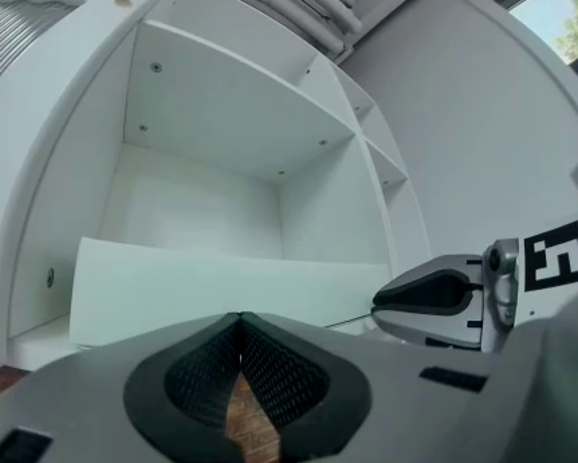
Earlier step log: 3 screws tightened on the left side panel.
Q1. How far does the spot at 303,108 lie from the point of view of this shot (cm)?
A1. 30.1 centimetres

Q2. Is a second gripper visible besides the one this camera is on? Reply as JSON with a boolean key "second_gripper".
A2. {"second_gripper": true}

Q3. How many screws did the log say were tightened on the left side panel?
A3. 3 screws

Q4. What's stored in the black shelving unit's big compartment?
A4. The unit is white, not black.

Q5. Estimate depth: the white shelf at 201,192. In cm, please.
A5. 38.3 centimetres

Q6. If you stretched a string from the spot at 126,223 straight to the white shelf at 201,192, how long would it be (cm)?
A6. 16.2 centimetres

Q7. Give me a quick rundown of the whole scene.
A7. The wrist view looks up at a white shelving unit with open compartments and visible screws. This gripper's dark-padded fingers are in the foreground, and a second gripper on the right is at the end of a loose-looking white panel across the unit. A pale wall and a bit of bright window are at upper right.

